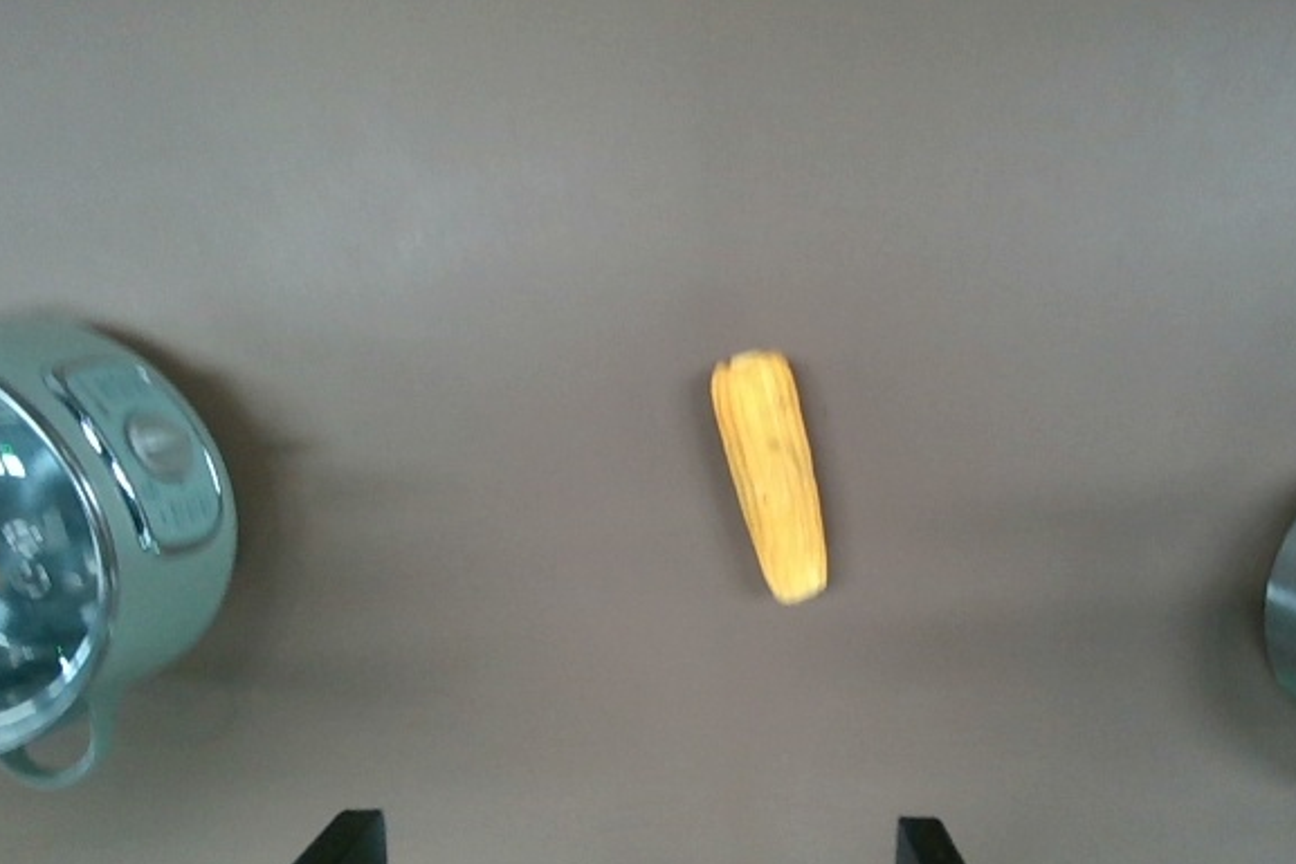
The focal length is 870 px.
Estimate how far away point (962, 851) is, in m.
0.629
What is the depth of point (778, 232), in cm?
53.5
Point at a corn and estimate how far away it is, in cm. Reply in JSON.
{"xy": [753, 384], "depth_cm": 51.5}
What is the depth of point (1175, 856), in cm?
62.3
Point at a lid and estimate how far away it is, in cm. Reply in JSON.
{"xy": [43, 564], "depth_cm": 48.6}
